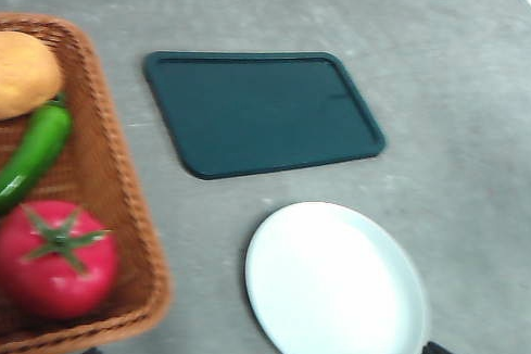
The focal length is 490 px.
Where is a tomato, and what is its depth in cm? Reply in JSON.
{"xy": [54, 258], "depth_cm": 31.5}
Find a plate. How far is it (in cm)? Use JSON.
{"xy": [337, 293], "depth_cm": 47.6}
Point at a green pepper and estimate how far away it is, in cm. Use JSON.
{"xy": [47, 131], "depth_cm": 39.9}
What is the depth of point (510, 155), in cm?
71.3
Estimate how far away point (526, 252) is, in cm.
61.8
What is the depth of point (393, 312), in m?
0.49
